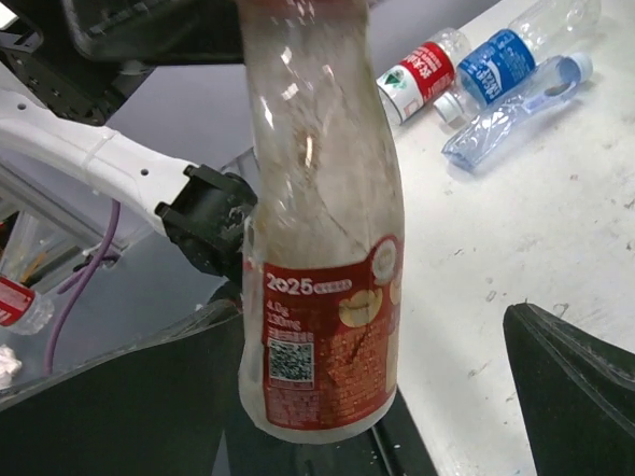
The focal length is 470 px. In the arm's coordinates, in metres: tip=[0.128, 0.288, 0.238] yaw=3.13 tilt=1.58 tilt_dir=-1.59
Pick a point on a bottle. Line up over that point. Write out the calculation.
Bottle: at (324, 235)
Going straight down, the gripper lands at: (373, 310)
Offset right in the image ≈ 0.007 m (measured parallel to the ground, though from here the point appears left of the landing spot)
Offset up in the image ≈ -0.007 m (measured parallel to the ground, though from here the point appears above the landing spot)
Image right, in the arm's axes = (cos(yaw), sin(yaw)) = (cos(3.13), sin(3.13)) = (-1.000, 0.012)
Image up, in the arm's axes = (-sin(yaw), cos(yaw)) = (-0.012, -1.000)
Move = offset right · image right + offset up · image up = 0.007 · (-1.000, 0.012) + (-0.007) · (-0.012, -1.000) = (-0.007, 0.007) m
Target = tip + move = (0.128, 0.288) + (-0.007, 0.007) = (0.121, 0.295) m
Length of the move = √((-0.007)² + 0.007²) = 0.010 m
Lined up before moving (within 0.02 m)? 0.010 < 0.02, so yes
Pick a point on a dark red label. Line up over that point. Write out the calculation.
Dark red label: at (330, 307)
Going straight down, the gripper lands at: (373, 310)
Offset right in the image ≈ 0.002 m
Offset up in the image ≈ -0.017 m
Image right, in the arm's axes = (cos(yaw), sin(yaw)) = (cos(3.13), sin(3.13)) = (-1.000, 0.012)
Image up, in the arm's axes = (-sin(yaw), cos(yaw)) = (-0.012, -1.000)
Move = offset right · image right + offset up · image up = 0.002 · (-1.000, 0.012) + (-0.017) · (-0.012, -1.000) = (-0.002, 0.017) m
Target = tip + move = (0.128, 0.288) + (-0.002, 0.017) = (0.126, 0.305) m
Length of the move = √((-0.002)² + 0.017²) = 0.017 m
Lined up before moving (within 0.02 m)? 0.017 < 0.02, so yes
